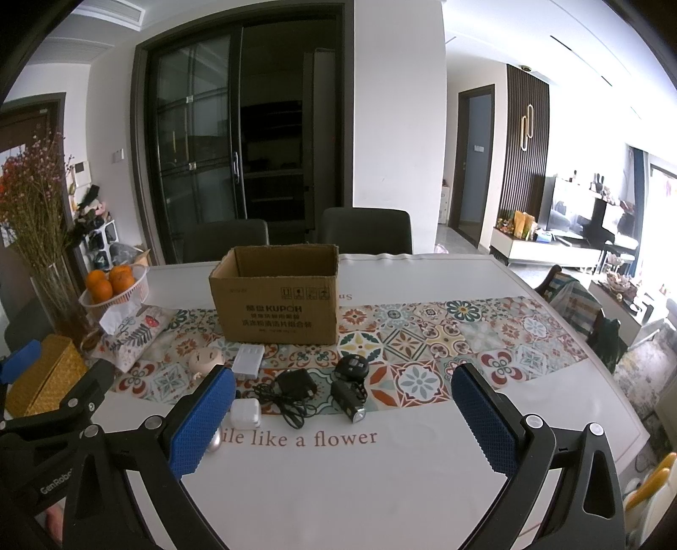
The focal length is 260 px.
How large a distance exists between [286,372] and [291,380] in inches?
0.79

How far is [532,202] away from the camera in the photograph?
7.678 feet

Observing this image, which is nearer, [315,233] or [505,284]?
[505,284]

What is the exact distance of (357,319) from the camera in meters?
0.576

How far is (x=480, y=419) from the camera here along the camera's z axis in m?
0.079

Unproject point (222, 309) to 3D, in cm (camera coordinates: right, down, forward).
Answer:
(-22.7, 3.5, 45.7)

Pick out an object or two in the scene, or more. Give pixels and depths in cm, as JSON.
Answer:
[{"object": "black round gadget", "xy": [353, 366], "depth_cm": 42.2}, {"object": "white charger cube", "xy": [246, 414], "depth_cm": 33.0}, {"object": "black bike light", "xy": [347, 400], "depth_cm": 36.3}, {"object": "table", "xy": [339, 487], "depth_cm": 26.8}, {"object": "open cardboard box", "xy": [277, 298], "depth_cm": 44.0}]

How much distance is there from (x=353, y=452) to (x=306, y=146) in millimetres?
1788

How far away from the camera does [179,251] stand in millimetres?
1782

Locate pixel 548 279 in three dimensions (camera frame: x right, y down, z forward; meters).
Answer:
(0.722, -0.042, 0.707)

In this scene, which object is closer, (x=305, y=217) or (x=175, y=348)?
(x=175, y=348)

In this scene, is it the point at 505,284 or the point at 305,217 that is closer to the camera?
the point at 505,284

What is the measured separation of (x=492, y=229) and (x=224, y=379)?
3148 millimetres

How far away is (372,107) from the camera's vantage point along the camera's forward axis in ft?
4.181

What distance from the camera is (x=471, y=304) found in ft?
2.038

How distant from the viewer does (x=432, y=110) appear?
1.288 m

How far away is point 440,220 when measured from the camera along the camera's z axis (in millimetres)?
3659

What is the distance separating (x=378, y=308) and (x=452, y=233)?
131.99 inches
